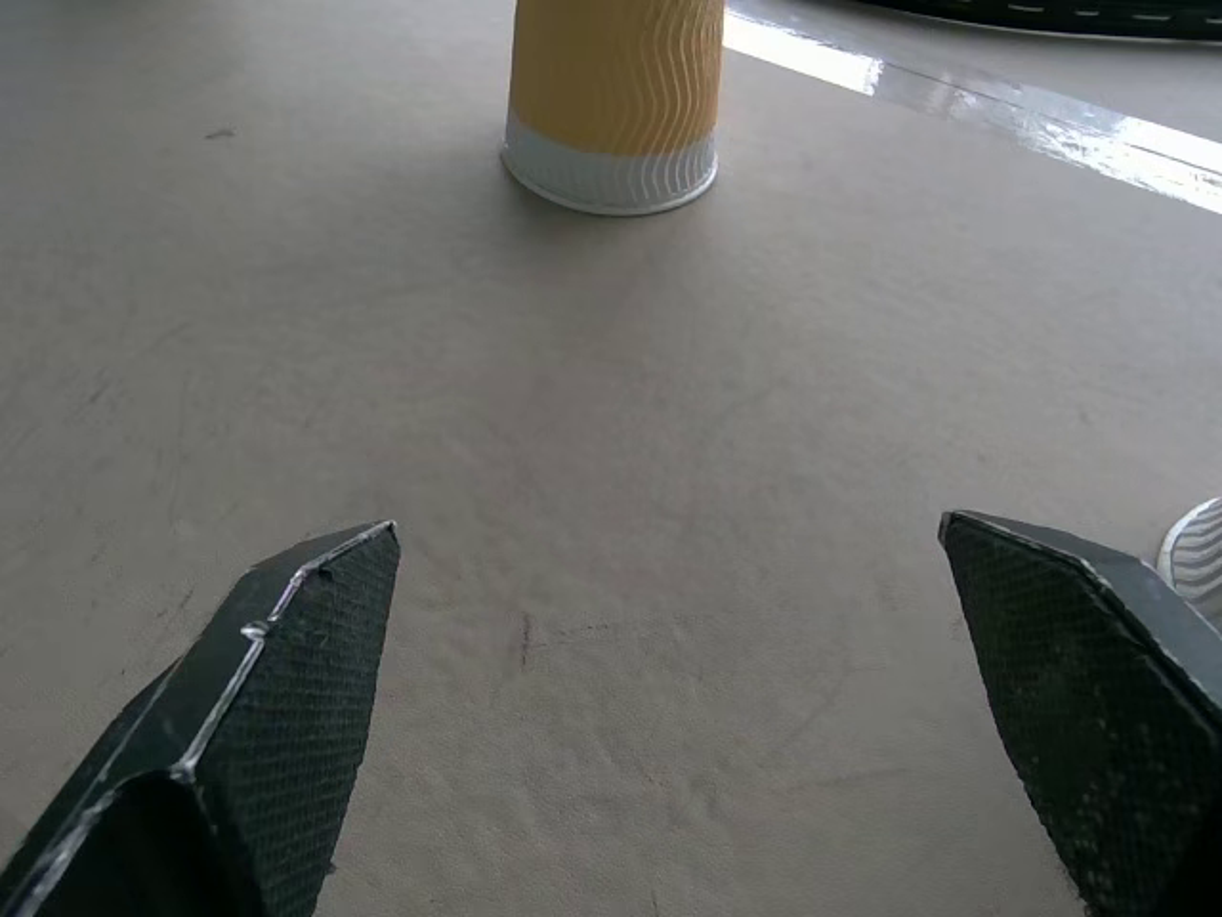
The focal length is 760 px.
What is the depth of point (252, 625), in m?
0.07
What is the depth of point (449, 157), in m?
0.25
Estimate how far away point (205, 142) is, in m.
0.24
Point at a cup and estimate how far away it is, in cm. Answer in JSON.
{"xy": [611, 96], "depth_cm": 21.5}
